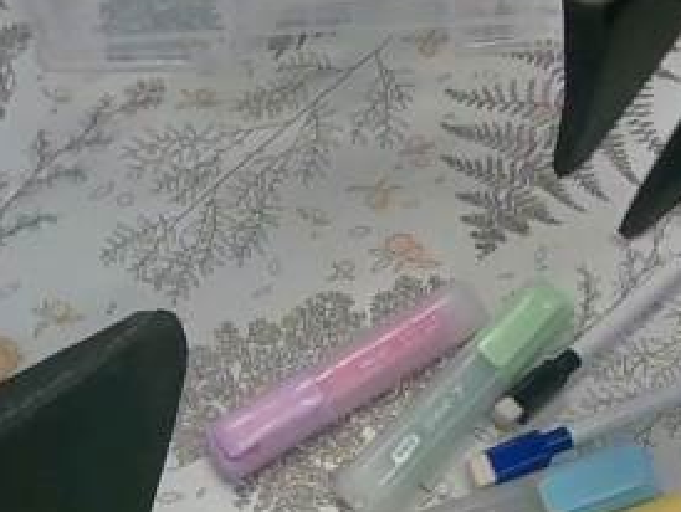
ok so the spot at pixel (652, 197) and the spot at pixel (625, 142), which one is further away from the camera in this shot spot at pixel (625, 142)
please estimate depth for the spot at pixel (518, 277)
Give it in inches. 16.0
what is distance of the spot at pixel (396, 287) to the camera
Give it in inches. 16.0
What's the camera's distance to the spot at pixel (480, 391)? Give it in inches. 14.6
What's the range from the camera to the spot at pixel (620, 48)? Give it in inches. 9.7
